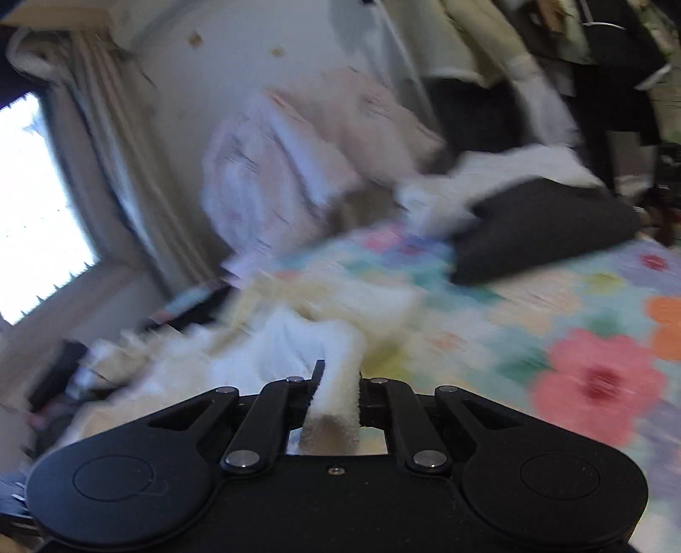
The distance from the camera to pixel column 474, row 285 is 19.0 inches.
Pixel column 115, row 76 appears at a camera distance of 45.1 inches.
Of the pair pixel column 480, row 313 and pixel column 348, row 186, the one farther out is pixel column 348, row 186.
